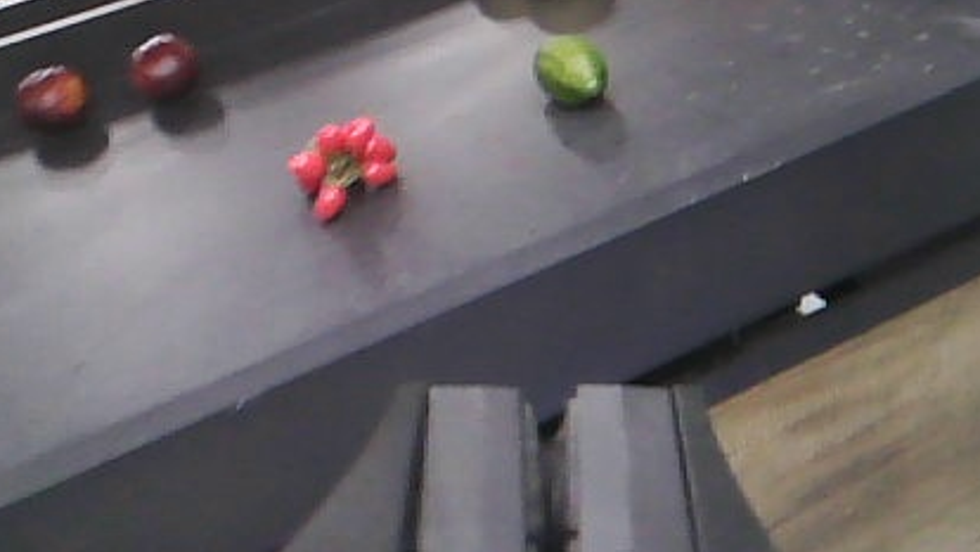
Question: What width must the gripper clear to close on the green fruit at (569,60), in centimeters? Round it.
Answer: Approx. 6 cm

Question: What's the depth of the green fruit at (569,60) in this frame, in centimeters? Round it.
Answer: Approx. 95 cm

